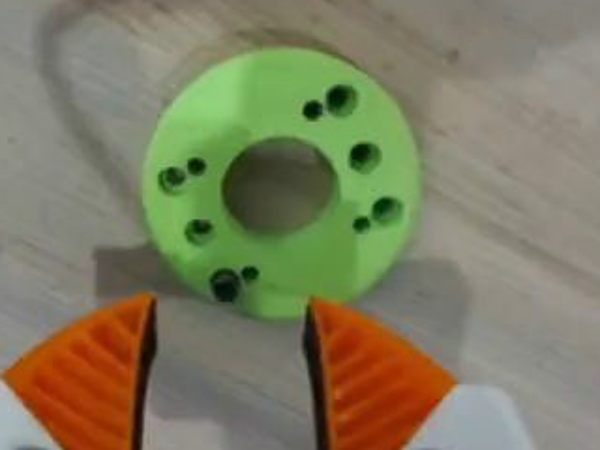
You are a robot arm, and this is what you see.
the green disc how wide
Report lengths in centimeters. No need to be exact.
9cm
